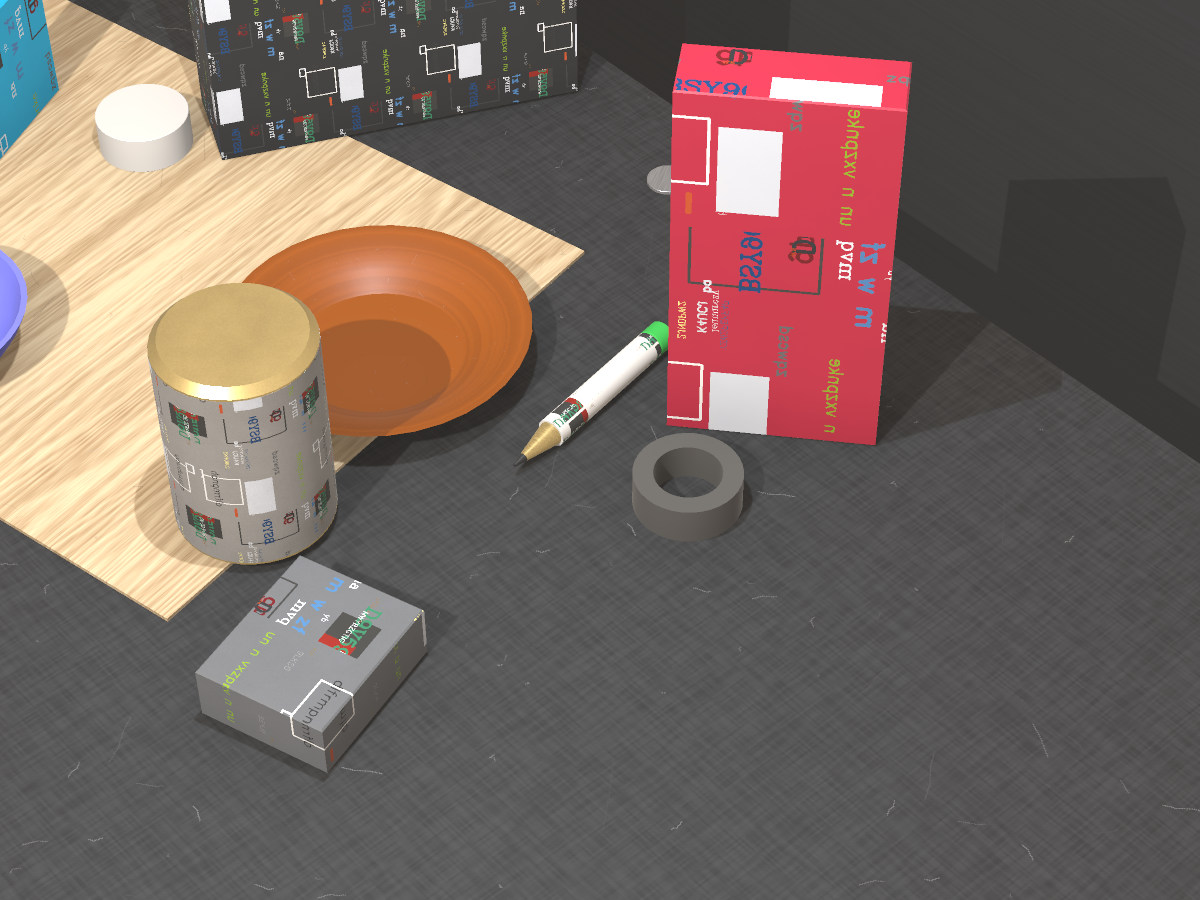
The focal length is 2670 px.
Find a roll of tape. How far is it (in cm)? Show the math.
Position in the image: (685, 510)
Edges: (632, 487), (742, 487)
Apparent size = 742 − 632 = 110 px
True size ≈ 5.0 cm
Distance from the camera = focal length × true size ÷ apparent size = 2670 × 5.0 ÷ 110 = 121.4 cm
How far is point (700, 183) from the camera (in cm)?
115.5
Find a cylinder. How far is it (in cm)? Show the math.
Position in the image: (144, 127)
Edges: (98, 135), (190, 120)
Apparent size = √((190 − 98)² + (135 − 120)²) = 93 px
True size ≈ 4.8 cm
Distance from the camera = focal length × true size ÷ apparent size = 2670 × 4.8 ÷ 93 = 137.8 cm
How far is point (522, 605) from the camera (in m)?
1.182
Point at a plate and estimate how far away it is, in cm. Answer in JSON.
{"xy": [405, 323], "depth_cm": 130.5}
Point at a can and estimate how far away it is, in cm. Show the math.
Position in the image: (244, 422)
Edges: (227, 284), (258, 563)
Apparent size = √((258 − 227)² + (563 − 284)²) = 281 px
True size ≈ 12.6 cm
Distance from the camera = focal length × true size ÷ apparent size = 2670 × 12.6 ÷ 281 = 119.7 cm
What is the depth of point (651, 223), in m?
1.366
